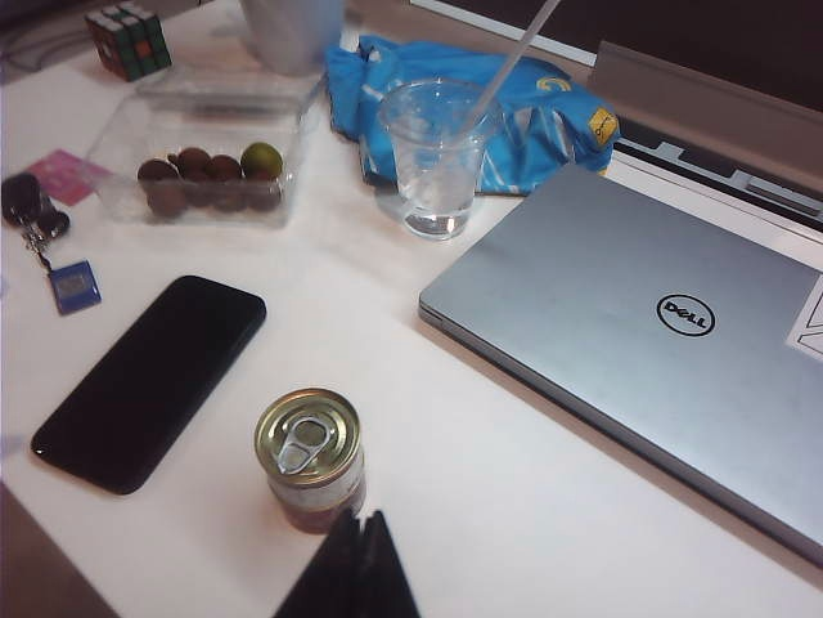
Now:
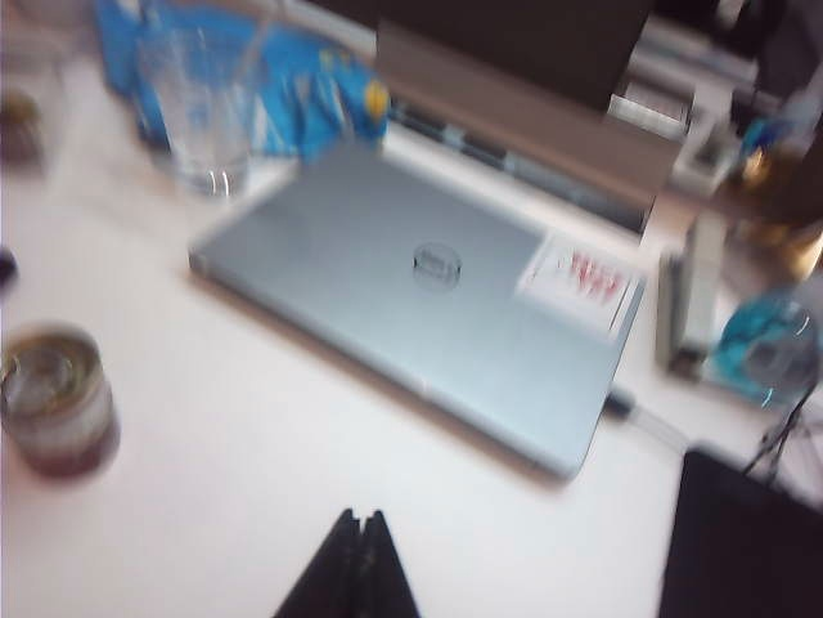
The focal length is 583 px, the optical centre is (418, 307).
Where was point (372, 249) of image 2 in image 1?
[607, 297]
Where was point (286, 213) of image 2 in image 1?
[512, 256]
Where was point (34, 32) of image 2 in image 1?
[269, 81]
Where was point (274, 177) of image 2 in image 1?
[496, 216]
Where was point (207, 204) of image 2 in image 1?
[432, 245]
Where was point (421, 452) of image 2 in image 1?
[680, 544]
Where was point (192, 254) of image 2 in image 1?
[423, 304]
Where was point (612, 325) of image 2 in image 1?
out of view
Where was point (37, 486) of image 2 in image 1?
[291, 538]
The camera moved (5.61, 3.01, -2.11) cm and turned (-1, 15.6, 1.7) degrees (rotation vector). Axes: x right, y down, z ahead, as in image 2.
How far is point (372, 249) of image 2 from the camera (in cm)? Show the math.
Match in image 1: (607, 297)
Lens distortion: small
With the camera's turn undone = (607, 297) rotated by (1, -15.6, -1.7) degrees = (442, 284)
Parallax in x = 442 − 372 = 70 px
Pixels from centre = 442 − 418 = 24 px
Depth = (focal length × move right − pixels from centre × move ahead) / parallax = (583 × 5.61 − 24 × (-2.11)) / 70 = (3270.63 − (-50.64)) / 70 = 3321.27 / 70 = 47.4 cm
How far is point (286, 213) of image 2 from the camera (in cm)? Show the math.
Match in image 1: (512, 256)
Lens distortion: small
With the camera's turn undone = (512, 256) rotated by (1, -15.6, -1.7) degrees = (351, 246)
Parallax in x = 351 − 286 = 65 px
Pixels from centre = 351 − 418 = -67 px
Depth = (focal length × move right − pixels from centre × move ahead) / parallax = (583 × 5.61 − (-67) × (-2.11)) / 65 = (3270.63 − 141.37) / 65 = 3129.26 / 65 = 48.1 cm
